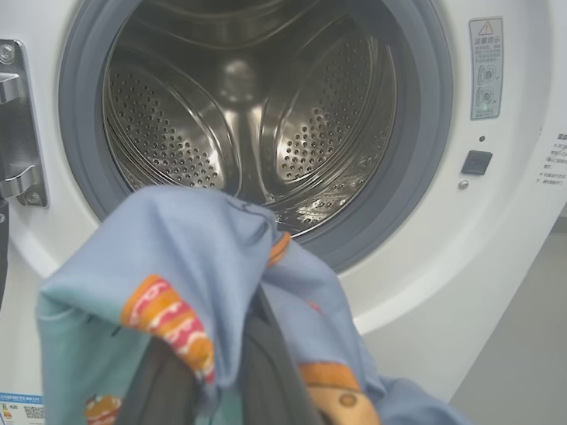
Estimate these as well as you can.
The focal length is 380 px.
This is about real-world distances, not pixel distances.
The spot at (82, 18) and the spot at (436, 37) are 26.2cm apart.
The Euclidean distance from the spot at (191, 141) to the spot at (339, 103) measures 24.6cm.
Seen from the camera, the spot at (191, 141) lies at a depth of 62.7cm.
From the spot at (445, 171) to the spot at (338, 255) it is 12.5cm.
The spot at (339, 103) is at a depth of 61.8cm.
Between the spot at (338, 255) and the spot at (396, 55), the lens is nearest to the spot at (396, 55).
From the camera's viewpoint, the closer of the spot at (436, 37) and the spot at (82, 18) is the spot at (82, 18).
